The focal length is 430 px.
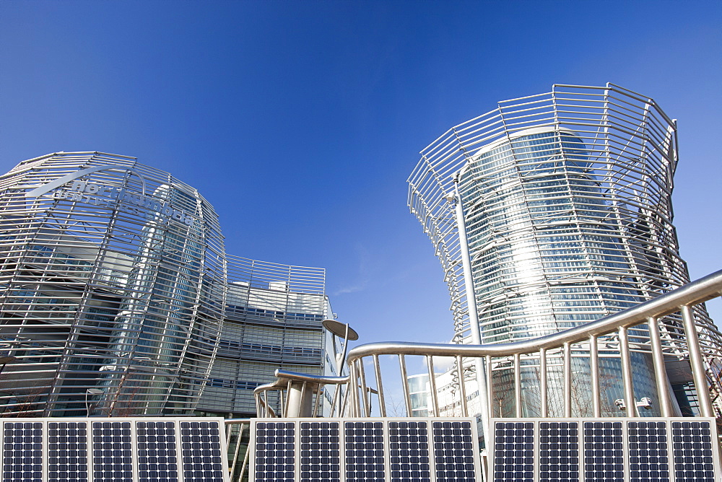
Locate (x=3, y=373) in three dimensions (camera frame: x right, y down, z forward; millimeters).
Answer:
(-15070, 5581, 17984)

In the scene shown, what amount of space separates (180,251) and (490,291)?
19.1 m

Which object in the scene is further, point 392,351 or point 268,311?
point 268,311

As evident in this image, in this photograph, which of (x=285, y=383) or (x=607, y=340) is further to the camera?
(x=607, y=340)

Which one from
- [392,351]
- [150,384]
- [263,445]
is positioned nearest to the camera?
[263,445]

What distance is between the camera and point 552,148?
2773cm

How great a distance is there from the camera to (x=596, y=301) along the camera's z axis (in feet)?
78.3

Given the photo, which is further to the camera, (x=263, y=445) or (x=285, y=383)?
(x=285, y=383)

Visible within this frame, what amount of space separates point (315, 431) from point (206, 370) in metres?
25.2

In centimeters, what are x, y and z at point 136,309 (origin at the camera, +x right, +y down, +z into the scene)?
(-1211, 371, 2298)

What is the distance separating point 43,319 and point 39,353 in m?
3.97

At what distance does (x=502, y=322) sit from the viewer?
1031 inches

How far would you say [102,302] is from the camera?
22.4 meters

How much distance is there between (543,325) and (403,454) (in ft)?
74.7

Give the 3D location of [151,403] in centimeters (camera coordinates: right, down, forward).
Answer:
(-1209, 941, 2469)

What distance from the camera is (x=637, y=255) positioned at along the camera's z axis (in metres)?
25.3

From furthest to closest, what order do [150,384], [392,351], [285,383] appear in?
[150,384]
[285,383]
[392,351]

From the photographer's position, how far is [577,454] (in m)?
3.84

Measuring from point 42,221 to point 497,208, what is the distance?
25.2 m

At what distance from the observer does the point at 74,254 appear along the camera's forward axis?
2211cm

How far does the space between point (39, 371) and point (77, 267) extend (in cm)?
531

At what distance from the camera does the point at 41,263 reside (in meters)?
19.3

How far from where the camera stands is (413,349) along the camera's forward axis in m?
6.02
